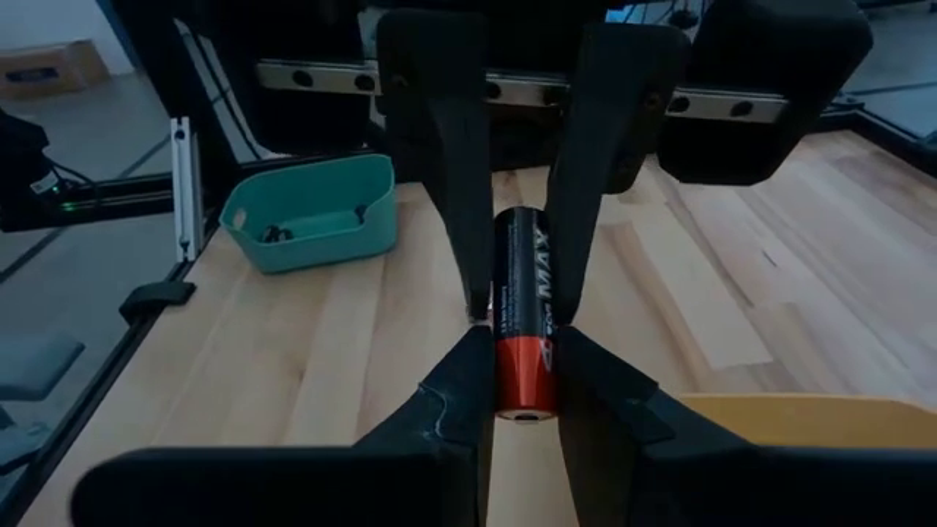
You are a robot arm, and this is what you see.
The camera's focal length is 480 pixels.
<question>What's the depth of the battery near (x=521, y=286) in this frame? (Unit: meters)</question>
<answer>approx. 0.105 m</answer>
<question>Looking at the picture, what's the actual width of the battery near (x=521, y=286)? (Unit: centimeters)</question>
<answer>approx. 1.2 cm</answer>
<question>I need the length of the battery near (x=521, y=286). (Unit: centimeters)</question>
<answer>approx. 5.0 cm</answer>
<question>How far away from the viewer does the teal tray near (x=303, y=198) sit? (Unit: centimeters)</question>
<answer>approx. 48.8 cm</answer>
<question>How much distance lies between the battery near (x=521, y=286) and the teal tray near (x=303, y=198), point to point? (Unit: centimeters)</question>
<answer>approx. 43.2 cm</answer>
